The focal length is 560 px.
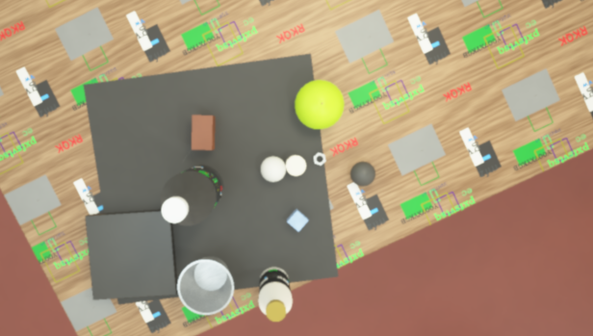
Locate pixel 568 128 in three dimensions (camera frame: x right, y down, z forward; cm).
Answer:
(46.6, -6.7, 100.1)

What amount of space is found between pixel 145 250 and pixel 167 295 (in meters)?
0.086

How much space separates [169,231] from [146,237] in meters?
0.041

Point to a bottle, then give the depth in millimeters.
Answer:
(192,195), 735 millimeters

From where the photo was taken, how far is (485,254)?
1.960 m

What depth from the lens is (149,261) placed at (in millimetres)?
949

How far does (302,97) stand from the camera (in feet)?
2.978

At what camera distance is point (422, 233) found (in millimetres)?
1944

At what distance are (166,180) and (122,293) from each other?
0.686 ft

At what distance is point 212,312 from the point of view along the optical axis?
2.941 feet

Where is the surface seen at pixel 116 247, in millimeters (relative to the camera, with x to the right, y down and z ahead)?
(-309, 138, 945)

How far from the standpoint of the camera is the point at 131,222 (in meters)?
0.943

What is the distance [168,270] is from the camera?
952 mm

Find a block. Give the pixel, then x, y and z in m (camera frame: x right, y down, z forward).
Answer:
(203, 132), at (-0.153, -0.058, 0.916)

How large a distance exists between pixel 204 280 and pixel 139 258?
12.0 centimetres

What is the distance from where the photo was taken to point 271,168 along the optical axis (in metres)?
0.931

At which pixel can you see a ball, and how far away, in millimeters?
(272, 168), 931 millimeters
